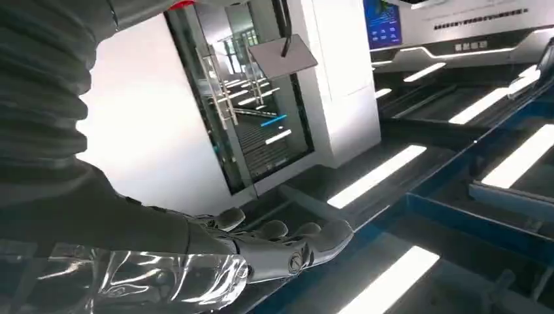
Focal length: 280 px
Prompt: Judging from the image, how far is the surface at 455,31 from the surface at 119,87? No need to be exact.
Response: approx. 9.0 metres

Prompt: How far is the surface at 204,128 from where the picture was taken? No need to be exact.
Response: approx. 3.4 metres

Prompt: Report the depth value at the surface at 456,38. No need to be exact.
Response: approx. 8.1 metres

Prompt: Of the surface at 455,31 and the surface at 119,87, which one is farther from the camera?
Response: the surface at 455,31

